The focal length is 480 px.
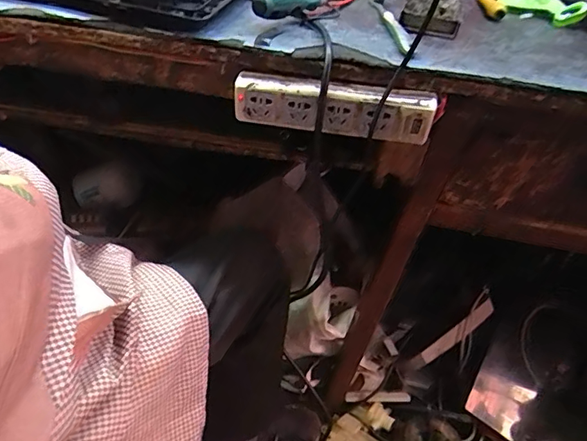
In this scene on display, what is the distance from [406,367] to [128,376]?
72.3 cm

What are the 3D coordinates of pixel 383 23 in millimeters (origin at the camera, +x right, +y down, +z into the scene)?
(105, -231, 573)

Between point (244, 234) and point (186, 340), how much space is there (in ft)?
0.618

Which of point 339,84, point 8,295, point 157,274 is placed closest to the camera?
point 8,295

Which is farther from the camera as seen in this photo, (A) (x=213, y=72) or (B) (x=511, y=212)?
(B) (x=511, y=212)

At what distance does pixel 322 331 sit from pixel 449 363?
0.354m

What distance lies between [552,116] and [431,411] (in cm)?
69.6

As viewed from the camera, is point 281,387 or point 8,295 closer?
point 8,295

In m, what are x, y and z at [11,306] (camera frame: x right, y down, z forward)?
(-0.168, 0.051, 0.274)

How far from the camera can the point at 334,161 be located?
2.257 feet

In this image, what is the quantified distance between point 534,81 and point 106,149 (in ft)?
3.587

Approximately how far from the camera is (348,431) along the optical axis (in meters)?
0.997

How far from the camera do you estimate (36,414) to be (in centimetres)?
31.2

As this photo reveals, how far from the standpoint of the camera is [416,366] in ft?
3.416

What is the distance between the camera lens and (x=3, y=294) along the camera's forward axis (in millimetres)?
266

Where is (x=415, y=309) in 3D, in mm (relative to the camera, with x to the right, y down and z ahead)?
(247, 182, 1009)

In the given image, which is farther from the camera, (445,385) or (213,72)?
(445,385)

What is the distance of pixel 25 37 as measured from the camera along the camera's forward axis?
0.537m

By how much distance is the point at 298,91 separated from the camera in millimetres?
512

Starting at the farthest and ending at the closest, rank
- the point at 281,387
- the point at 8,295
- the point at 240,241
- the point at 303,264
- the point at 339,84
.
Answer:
1. the point at 281,387
2. the point at 303,264
3. the point at 240,241
4. the point at 339,84
5. the point at 8,295

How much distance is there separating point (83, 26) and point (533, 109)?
0.492m

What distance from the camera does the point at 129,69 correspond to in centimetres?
55.4

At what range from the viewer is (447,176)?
605 mm
